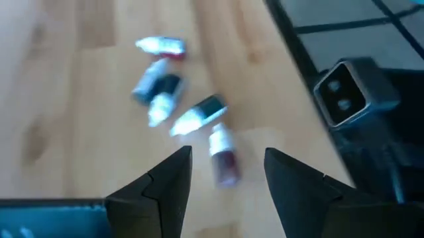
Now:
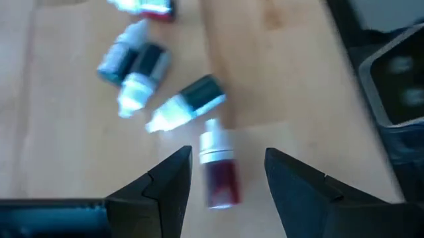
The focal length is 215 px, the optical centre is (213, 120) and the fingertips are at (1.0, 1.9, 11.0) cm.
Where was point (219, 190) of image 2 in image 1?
[225, 171]
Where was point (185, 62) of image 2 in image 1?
[194, 86]
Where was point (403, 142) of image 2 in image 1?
[344, 137]
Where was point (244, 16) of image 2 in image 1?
[234, 56]
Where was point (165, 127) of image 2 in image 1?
[183, 131]
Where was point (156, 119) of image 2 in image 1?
[177, 126]
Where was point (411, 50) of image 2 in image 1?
[338, 76]
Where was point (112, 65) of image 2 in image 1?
[144, 89]
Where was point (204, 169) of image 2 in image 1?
[213, 158]
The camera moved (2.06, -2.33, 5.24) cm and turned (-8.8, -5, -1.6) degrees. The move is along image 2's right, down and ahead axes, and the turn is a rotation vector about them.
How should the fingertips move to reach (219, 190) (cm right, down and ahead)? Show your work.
In image 1: (225, 171)
Lens distortion: small
Corrected for the turn = (225, 171) rotated by (8.8, 5, 1.6) degrees = (243, 138)
Parallax in y = 138 - 190 = -52 px
Pixels from centre = 138 - 120 = 18 px
Depth = (focal length * move down - pixels from centre * move ahead) / parallax = (215 * (-2.33) - 18 * 5.24) / (-52) = (-500.95 - 94.32) / (-52) = -595.27 / (-52) = 11.4 cm
Right of the camera = (x - centre x) * depth / focal length = (219 - 213) * 11.4 / 215 = 0.3 cm
Down from the camera = (y - centre y) * depth / focal length = (190 - 120) * 11.4 / 215 = 3.7 cm
From the fingertips = (right, down, depth) - fingertips = (0.3, 3.7, 11.4) - (1.0, 1.9, 11.0) = (-0.7, 1.8, 0.4) cm
Between the fingers? no
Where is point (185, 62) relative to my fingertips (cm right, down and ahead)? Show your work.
In image 1: (194, 86)
Lens distortion: small
Corrected for the turn = (194, 86) rotated by (8.8, 5, 1.6) degrees = (214, 51)
Parallax in x = 214 - 185 = 29 px
Pixels from centre = 214 - 213 = 1 px
Depth = (focal length * move right - pixels from centre * move ahead) / parallax = (215 * 2.06 - 1 * 5.24) / 29 = (442.9 - 5.24) / 29 = 437.66 / 29 = 15.1 cm
Right of the camera = (x - centre x) * depth / focal length = (185 - 213) * 15.1 / 215 = -2.0 cm
Down from the camera = (y - centre y) * depth / focal length = (62 - 120) * 15.1 / 215 = -4.1 cm
From the fingertips = (right, down, depth) - fingertips = (-2.0, -4.1, 15.1) - (1.0, 1.9, 11.0) = (-3.0, -6.0, 4.1) cm
Between the fingers? no
